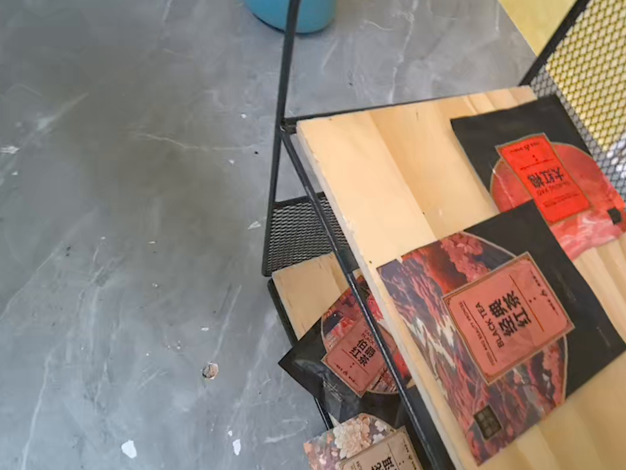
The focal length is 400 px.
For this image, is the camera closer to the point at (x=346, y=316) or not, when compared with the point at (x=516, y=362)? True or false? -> false
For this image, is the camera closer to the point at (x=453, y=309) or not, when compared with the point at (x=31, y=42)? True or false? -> true
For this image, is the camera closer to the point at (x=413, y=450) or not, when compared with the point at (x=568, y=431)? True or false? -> false
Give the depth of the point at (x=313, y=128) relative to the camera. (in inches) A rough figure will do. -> approx. 7 in
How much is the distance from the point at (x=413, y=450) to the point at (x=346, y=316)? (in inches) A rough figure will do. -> approx. 4 in
